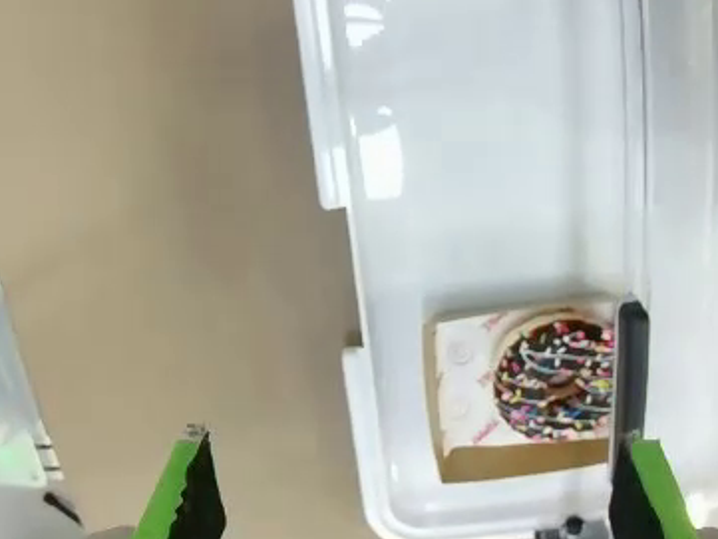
**Question:** How far does the spot at pixel (520, 500) lie from the point of view of this shot? I need it in centimeters.
**Answer:** 51

**Question:** Estimate the camera's range to the spot at pixel (12, 370). I need it in centimeters.
**Answer:** 69

**Question:** Report the depth value at the spot at pixel (649, 170). I need it in centimeters.
**Answer:** 44

**Question:** How far does the spot at pixel (36, 450) lie from the point of view of this shot? I need it in centimeters.
**Answer:** 72

